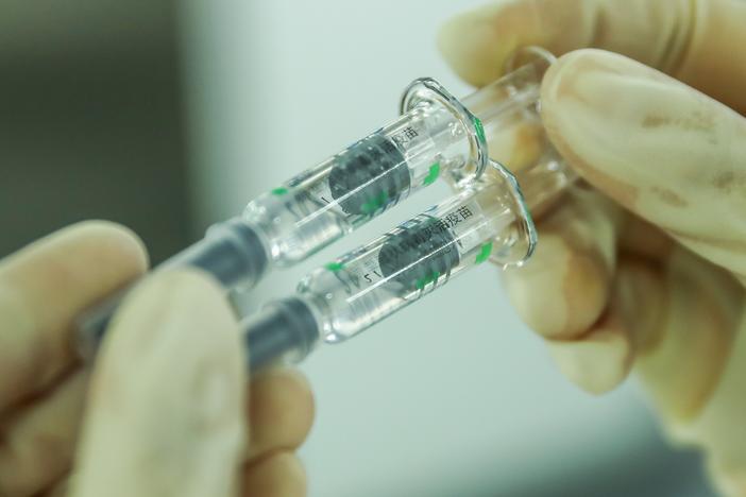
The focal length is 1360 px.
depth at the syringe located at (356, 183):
8.2 inches
